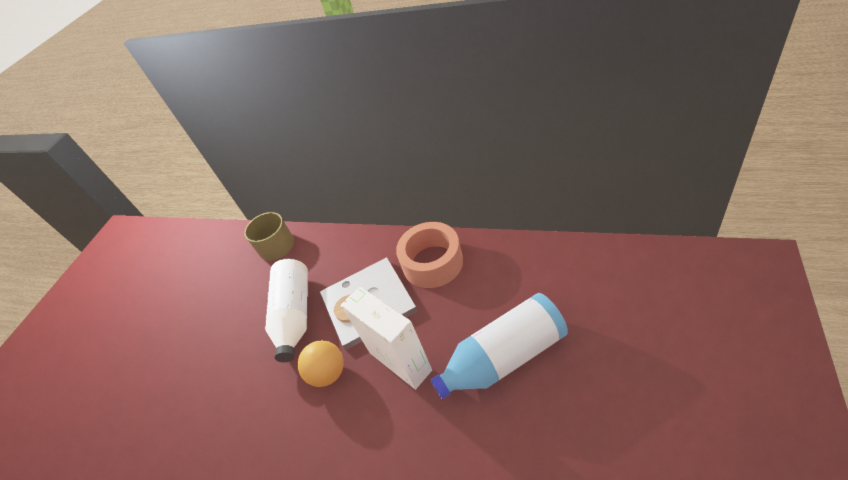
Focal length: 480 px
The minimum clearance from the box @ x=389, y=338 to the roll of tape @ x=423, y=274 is 0.103 m.
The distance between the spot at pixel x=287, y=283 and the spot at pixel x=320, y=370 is 0.180 m.
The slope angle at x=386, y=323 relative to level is 0°.
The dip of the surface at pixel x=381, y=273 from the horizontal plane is 0°.
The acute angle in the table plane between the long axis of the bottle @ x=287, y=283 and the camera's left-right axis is 81°.
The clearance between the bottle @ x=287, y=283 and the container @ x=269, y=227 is 0.070 m.
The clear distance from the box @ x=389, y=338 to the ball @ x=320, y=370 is 0.037 m.
